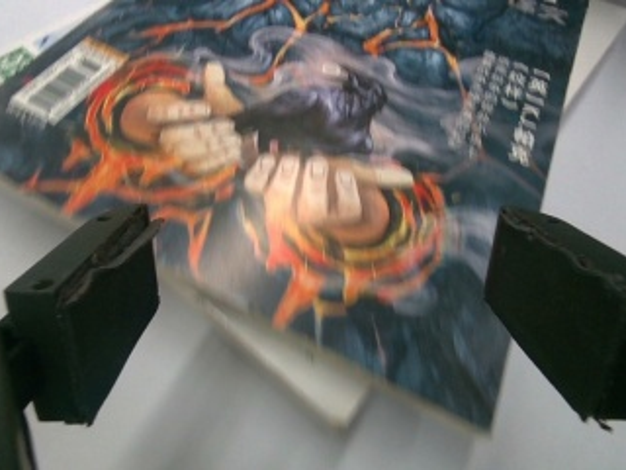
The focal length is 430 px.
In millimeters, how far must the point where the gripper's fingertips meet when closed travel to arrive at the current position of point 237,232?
31

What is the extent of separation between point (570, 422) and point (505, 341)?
46mm

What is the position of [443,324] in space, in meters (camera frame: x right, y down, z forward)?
(0.036, 0.025, 0.120)

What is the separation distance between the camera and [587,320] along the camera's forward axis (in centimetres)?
7.2

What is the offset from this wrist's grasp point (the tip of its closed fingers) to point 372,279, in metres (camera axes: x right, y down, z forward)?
(0.012, 0.011, 0.013)

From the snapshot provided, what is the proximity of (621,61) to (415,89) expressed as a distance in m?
0.151

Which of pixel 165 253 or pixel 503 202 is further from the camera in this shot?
pixel 503 202

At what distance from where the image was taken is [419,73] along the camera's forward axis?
17.4cm

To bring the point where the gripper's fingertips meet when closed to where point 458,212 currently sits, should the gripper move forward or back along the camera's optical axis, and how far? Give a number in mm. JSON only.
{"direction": "forward", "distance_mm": 29}

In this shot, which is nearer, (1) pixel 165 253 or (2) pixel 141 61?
(1) pixel 165 253

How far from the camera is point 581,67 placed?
22.1 centimetres

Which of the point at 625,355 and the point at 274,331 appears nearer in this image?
the point at 625,355

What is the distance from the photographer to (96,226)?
8.3cm

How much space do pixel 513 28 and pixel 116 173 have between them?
185 mm

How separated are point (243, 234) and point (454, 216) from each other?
6.8 centimetres

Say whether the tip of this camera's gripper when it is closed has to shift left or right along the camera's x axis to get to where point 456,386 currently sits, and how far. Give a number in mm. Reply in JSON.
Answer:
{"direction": "right", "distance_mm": 32}

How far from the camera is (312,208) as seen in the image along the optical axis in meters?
0.134

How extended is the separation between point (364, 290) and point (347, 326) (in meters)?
0.012

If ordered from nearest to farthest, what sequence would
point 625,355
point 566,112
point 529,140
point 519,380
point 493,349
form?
point 625,355, point 493,349, point 519,380, point 529,140, point 566,112

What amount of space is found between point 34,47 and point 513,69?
0.650ft

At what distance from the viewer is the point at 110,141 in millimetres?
136

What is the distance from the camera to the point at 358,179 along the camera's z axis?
143 mm

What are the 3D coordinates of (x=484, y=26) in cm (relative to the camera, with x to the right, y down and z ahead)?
(7.8, -9.6, 19.7)

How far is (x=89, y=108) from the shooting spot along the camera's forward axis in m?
0.142

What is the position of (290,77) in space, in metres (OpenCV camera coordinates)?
(-0.009, -0.061, 0.163)

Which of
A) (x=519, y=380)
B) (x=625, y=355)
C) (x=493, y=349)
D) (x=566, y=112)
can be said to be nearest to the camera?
(x=625, y=355)

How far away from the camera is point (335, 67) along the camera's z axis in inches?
6.66
